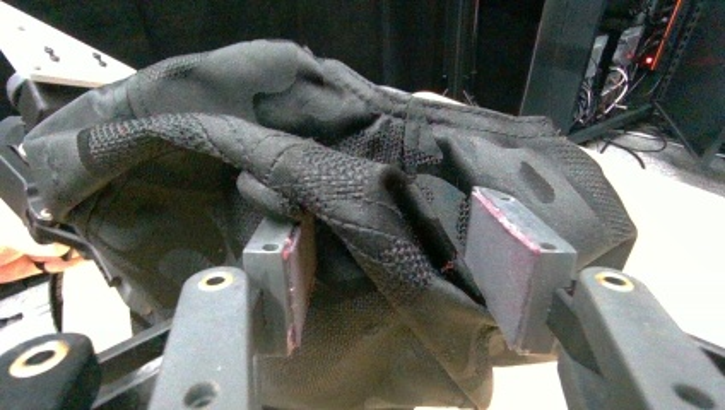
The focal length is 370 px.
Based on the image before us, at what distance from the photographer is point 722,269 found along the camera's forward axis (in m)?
0.312

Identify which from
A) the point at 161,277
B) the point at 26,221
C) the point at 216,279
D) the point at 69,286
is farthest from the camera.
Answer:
the point at 69,286

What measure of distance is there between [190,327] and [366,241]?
4.1cm

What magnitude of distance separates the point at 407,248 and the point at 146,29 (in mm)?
1237

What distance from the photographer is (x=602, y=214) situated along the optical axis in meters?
0.120

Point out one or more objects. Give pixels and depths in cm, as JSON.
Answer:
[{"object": "fabric", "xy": [342, 171], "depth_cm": 8.7}]

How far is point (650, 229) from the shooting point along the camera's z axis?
0.357m

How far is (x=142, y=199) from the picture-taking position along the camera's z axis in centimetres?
12.4

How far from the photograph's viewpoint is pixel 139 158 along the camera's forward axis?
0.112 meters

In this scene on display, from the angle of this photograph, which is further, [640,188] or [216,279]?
[640,188]

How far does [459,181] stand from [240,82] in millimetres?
69

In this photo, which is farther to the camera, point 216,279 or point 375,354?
point 375,354

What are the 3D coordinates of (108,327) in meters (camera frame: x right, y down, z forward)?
(-0.228, 0.111, 0.332)

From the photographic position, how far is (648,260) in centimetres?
32.7

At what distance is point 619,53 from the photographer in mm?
1939

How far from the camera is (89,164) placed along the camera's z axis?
0.373 ft

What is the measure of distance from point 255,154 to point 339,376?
78 mm

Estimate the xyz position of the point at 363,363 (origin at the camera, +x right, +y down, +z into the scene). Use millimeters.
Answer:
(0, 48, 113)
